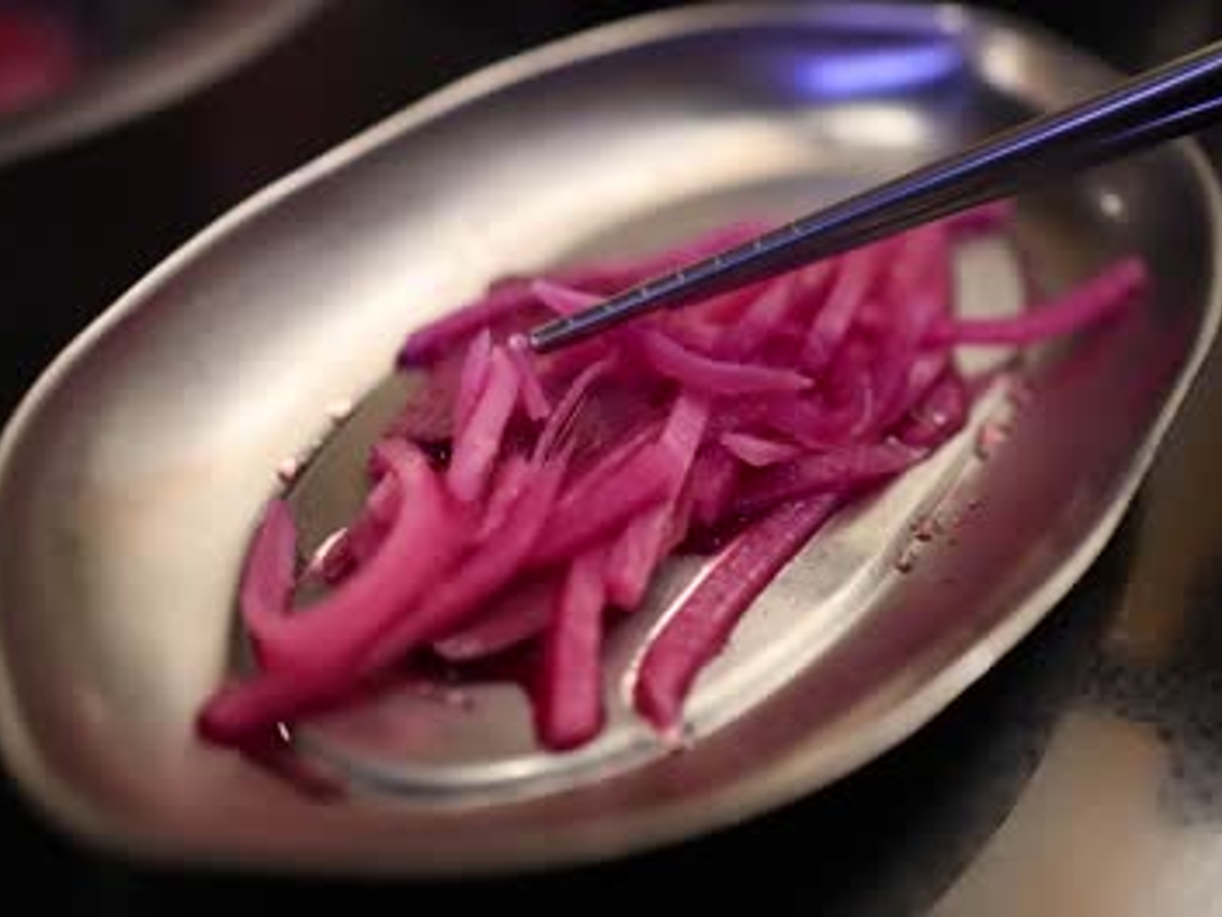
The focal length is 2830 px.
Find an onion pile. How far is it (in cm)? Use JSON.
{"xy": [623, 477], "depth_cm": 30.6}
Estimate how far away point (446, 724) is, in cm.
28.9
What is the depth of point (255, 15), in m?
0.41
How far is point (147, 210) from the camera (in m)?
0.38
